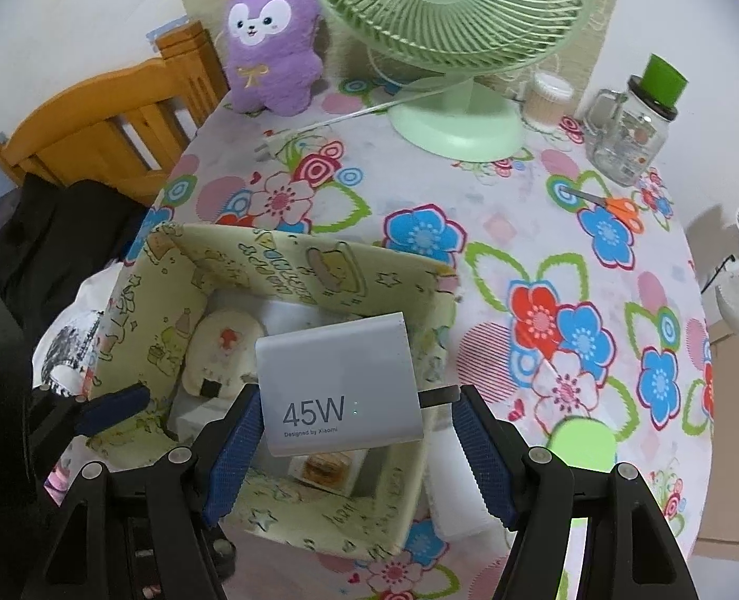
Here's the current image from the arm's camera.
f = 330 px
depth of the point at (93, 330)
0.396 m

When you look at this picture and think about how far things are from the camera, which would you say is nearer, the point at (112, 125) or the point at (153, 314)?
the point at (153, 314)

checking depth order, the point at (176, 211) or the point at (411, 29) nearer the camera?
the point at (411, 29)

